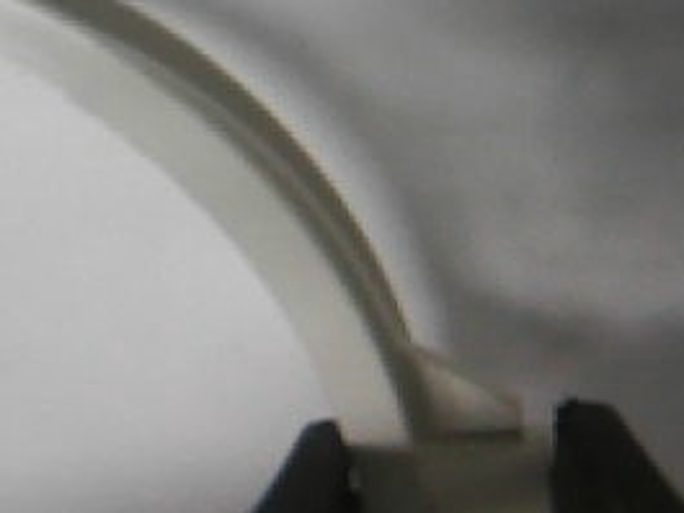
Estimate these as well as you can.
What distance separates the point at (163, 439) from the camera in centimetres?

15.6 centimeters

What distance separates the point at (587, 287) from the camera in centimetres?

14.7 centimeters

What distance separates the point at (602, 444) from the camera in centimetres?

10.5 centimeters

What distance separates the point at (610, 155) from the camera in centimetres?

14.4 centimeters

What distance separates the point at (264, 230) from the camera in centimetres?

10.7 centimeters

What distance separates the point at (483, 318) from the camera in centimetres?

14.9 centimeters

